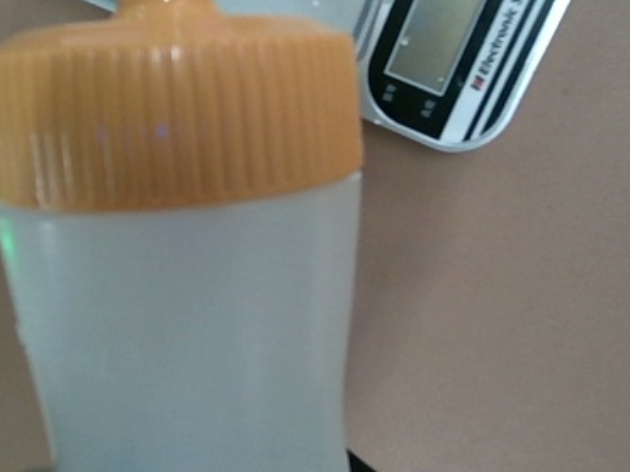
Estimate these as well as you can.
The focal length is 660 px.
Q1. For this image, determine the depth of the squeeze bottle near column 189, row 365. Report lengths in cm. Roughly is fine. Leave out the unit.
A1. 7

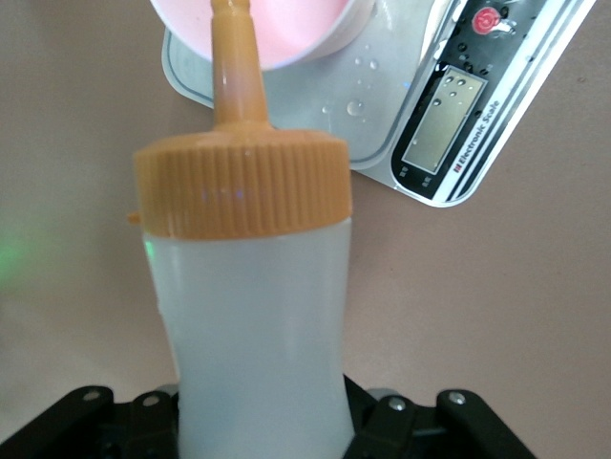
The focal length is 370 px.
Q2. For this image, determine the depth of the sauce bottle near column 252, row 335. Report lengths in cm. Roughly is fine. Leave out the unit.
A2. 7

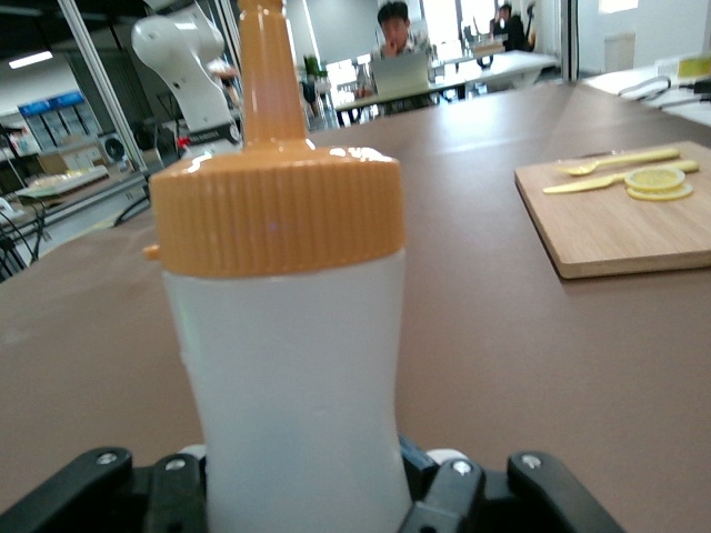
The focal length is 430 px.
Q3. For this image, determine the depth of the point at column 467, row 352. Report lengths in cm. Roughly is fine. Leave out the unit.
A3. 32

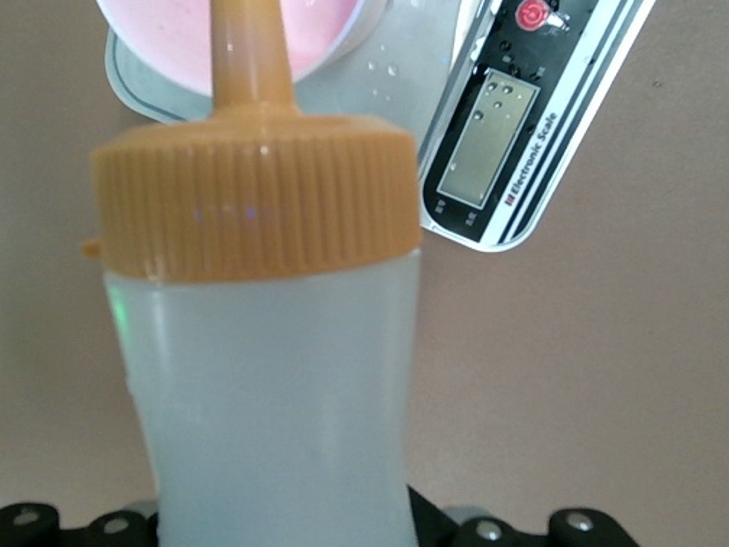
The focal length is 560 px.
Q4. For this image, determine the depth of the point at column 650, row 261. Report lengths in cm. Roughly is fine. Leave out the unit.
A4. 26

